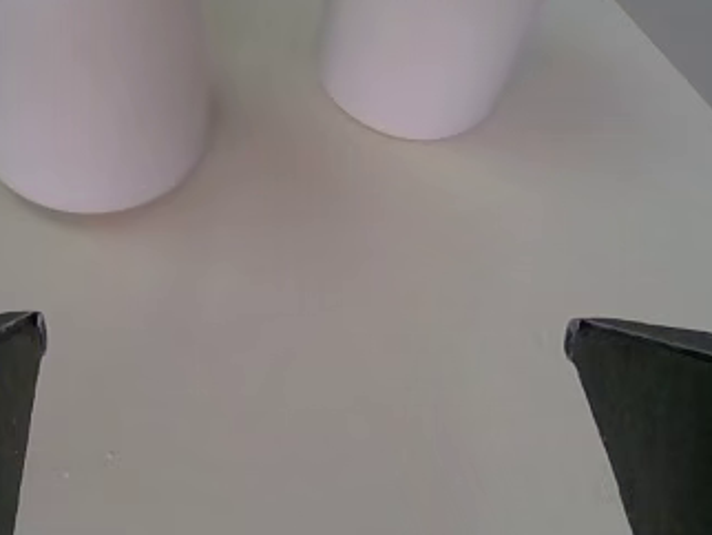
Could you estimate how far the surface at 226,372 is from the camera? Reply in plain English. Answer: The camera sees the surface at 226,372 at a depth of 27.2 centimeters.
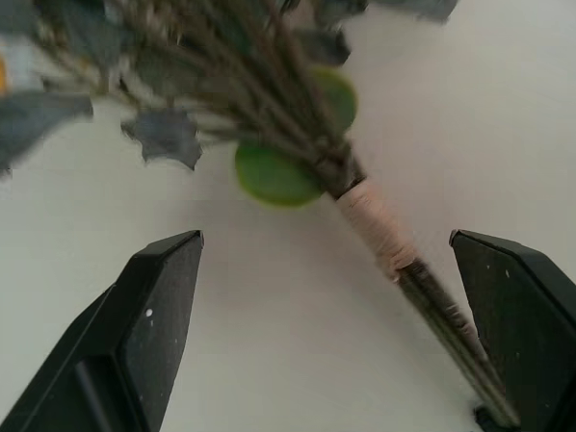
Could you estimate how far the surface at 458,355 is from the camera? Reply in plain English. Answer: The camera sees the surface at 458,355 at a depth of 12.2 centimeters.
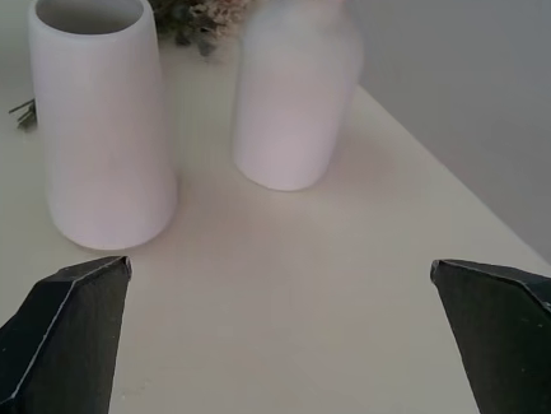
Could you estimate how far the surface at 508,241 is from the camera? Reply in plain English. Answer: The camera sees the surface at 508,241 at a depth of 37.7 centimeters.
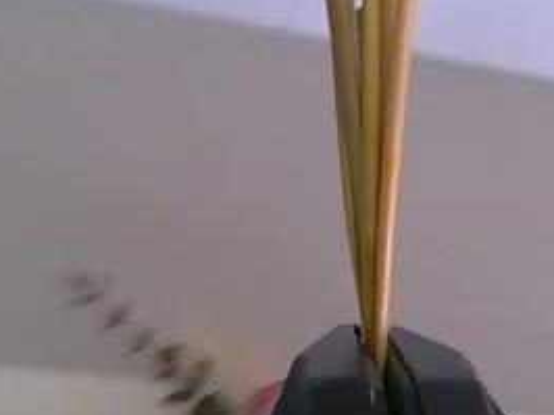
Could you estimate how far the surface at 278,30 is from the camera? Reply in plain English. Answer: The camera sees the surface at 278,30 at a depth of 64.1 centimeters.
